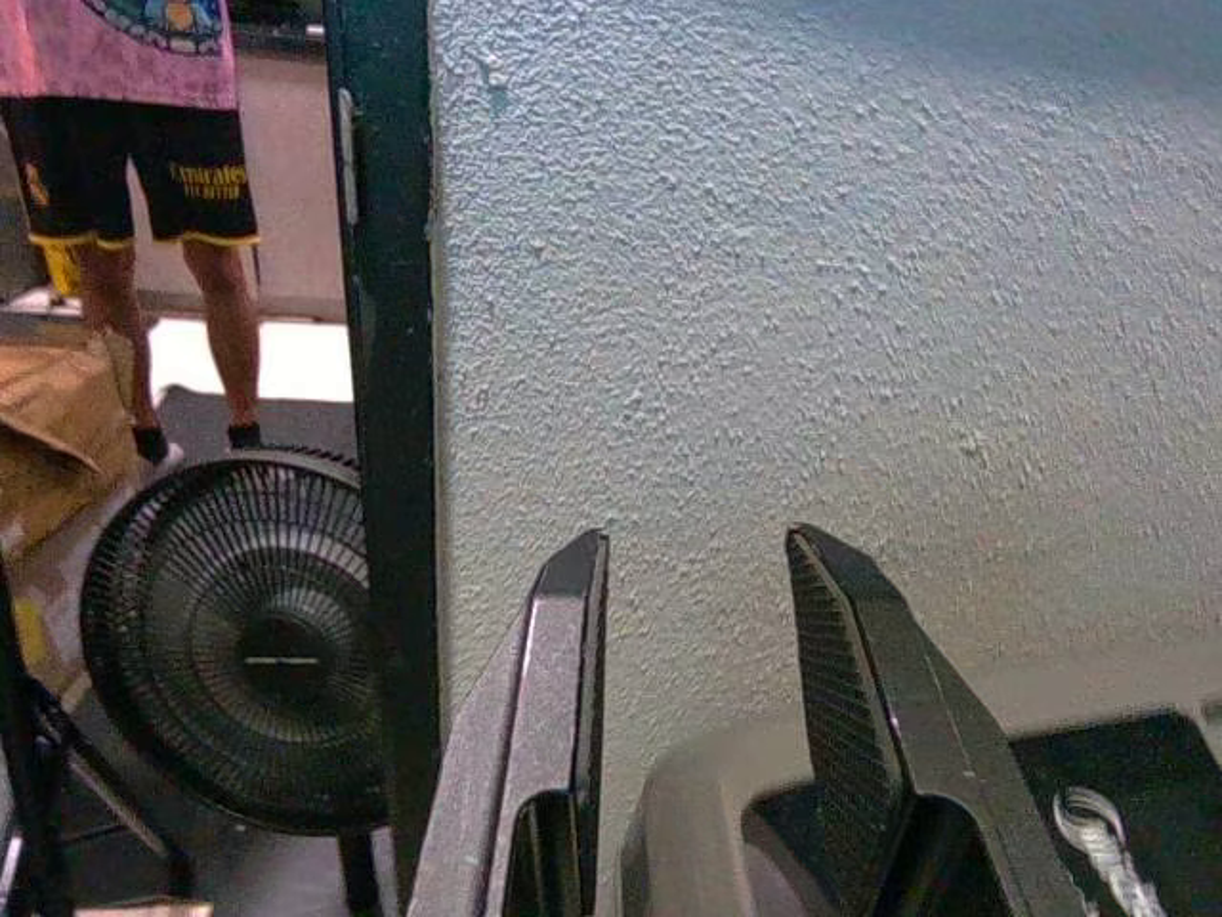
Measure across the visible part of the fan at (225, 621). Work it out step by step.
Physical size: about 29.5 cm
Edges: (211, 461), (244, 817)
Size in pixels = sqrt((244 - 211)^2 + (817 - 461)^2) = 358 px
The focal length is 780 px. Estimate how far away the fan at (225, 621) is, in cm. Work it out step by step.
Depth = focal length * physical size / size in pixels = 780 * 29.5 / 358 = 64.3 cm
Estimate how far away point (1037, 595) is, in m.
0.308
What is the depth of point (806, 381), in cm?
24.8
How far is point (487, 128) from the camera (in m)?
0.201
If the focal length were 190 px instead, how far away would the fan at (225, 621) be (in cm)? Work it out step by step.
Depth = focal length * physical size / size in pixels = 190 * 29.5 / 358 = 15.7 cm
